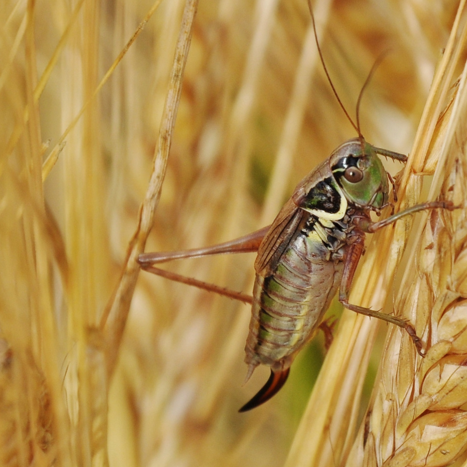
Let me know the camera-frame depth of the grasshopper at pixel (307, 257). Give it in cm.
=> Seen from the camera, the grasshopper at pixel (307, 257) lies at a depth of 5.2 cm.
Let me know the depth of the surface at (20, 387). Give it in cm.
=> Seen from the camera, the surface at (20, 387) lies at a depth of 3.7 cm.
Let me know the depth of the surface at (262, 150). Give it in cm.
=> Seen from the camera, the surface at (262, 150) lies at a depth of 6.5 cm.
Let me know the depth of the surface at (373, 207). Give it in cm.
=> Seen from the camera, the surface at (373, 207) lies at a depth of 5.0 cm.
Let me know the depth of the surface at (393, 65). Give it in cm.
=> Seen from the camera, the surface at (393, 65) lies at a depth of 6.1 cm.
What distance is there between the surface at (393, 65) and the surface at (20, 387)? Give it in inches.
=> The actual distance between the surface at (393, 65) and the surface at (20, 387) is close to 1.5 in.
